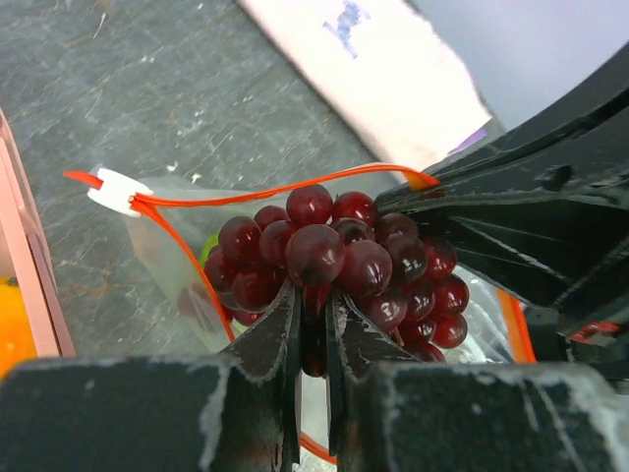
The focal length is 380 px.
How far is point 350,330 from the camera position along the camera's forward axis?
9.2 centimetres

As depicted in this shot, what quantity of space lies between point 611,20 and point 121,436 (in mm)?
691

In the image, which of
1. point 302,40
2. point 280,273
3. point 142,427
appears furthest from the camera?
point 302,40

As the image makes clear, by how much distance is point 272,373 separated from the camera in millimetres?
64

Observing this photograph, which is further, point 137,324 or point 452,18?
point 452,18

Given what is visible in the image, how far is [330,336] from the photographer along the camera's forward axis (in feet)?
0.308

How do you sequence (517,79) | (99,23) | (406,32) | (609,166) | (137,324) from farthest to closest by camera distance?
1. (517,79)
2. (406,32)
3. (99,23)
4. (137,324)
5. (609,166)

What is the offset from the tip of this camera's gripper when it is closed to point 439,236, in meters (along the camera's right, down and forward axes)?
(0.051, -0.019, 0.008)

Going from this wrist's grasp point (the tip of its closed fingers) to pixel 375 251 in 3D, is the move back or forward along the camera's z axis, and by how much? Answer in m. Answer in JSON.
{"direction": "back", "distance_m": 0.033}

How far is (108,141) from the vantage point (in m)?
0.361

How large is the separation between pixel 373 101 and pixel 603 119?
0.397 m

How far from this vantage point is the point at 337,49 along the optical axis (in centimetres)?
47.8

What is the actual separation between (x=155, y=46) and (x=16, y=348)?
32.8cm

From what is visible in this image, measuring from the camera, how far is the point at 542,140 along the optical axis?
0.119m

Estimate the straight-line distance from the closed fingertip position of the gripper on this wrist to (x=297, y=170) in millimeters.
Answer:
305

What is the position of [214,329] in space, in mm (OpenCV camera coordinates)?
(-95, 85, 344)

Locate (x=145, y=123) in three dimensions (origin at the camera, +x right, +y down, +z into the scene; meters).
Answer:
(-0.175, -0.112, 0.382)

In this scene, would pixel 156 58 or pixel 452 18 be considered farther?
pixel 452 18

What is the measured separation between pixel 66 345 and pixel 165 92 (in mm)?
314

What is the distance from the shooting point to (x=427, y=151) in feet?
1.639

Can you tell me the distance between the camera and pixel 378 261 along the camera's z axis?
0.376 ft

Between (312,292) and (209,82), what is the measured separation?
15.10 inches

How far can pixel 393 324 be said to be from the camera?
0.427ft

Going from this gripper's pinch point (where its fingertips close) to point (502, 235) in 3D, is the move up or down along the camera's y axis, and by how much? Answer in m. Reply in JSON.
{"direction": "up", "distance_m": 0.019}

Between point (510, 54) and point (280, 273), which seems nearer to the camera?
point (280, 273)

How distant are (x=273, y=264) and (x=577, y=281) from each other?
105mm

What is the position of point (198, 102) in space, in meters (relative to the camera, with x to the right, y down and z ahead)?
(-0.133, -0.143, 0.413)
